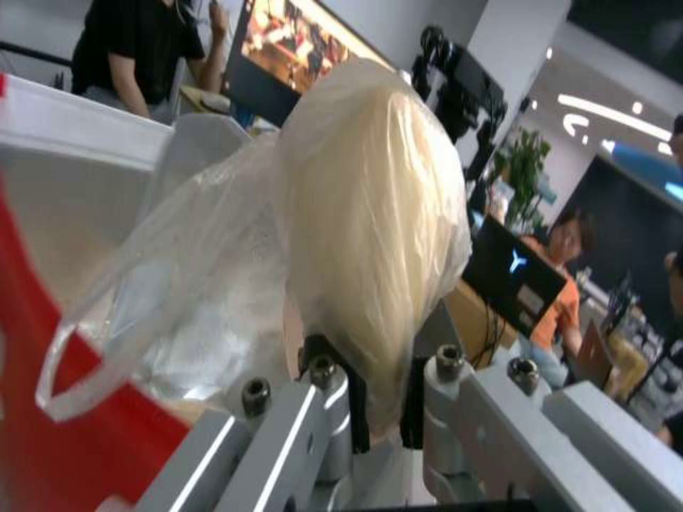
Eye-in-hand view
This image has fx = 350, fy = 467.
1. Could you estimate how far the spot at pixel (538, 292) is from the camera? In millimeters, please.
I'd say 1364 millimeters.
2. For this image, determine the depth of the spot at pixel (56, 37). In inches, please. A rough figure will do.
89 inches or so.
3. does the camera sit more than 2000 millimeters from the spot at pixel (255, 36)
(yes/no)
No
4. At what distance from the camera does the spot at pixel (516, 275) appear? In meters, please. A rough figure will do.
The camera is 1.38 meters from the spot at pixel (516, 275).
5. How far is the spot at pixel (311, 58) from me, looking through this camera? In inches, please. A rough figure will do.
I'd say 51 inches.
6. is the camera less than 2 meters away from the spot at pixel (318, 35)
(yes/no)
Yes
